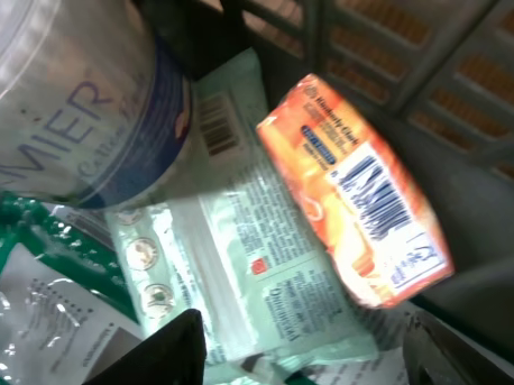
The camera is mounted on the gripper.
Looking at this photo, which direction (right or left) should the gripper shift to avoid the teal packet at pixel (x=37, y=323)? Right
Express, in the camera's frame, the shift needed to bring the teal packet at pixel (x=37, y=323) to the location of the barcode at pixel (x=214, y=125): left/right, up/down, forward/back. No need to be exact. 0.08 m right, 0.08 m up and 0.01 m back
